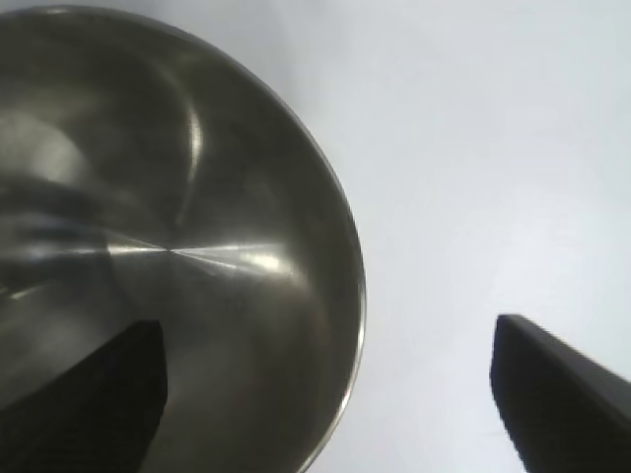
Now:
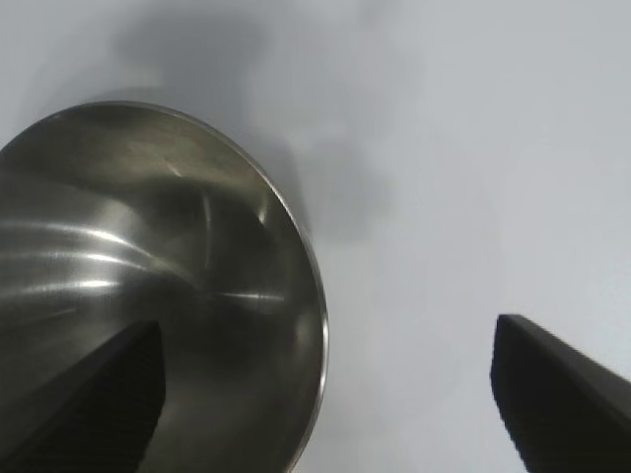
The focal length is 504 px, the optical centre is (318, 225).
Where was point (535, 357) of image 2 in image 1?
on the gripper
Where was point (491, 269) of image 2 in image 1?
[344, 125]
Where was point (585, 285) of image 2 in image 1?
[434, 134]
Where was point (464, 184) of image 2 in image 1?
[313, 33]
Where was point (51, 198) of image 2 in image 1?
out of view
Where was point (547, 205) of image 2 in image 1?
[397, 52]
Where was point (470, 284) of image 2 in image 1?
[324, 142]
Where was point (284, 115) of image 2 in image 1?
out of view
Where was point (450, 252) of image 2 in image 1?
[301, 109]
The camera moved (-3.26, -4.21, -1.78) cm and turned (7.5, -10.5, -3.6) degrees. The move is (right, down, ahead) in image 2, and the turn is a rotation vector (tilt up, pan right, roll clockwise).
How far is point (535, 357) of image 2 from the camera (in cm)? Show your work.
Match in image 1: it moves with the camera, so can't triangulate
Depth by eye ≈ 10.0 cm
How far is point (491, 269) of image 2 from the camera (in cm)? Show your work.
Match in image 1: (344, 125)
Lens distortion: small
With the camera's turn undone = (344, 125) rotated by (-7.5, 10.5, 3.6) degrees = (442, 195)
Disparity in y = 195 − 269 = -74 px
Pixels from centre = 195 − 225 = -30 px
Depth = (focal length × move down − pixels from centre × move ahead) / disparity = (504 × (-4.21) − (-30) × (-1.78)) / (-74) = (-2121.84 − 53.4) / (-74) = -2175.24 / (-74) = 29.4 cm
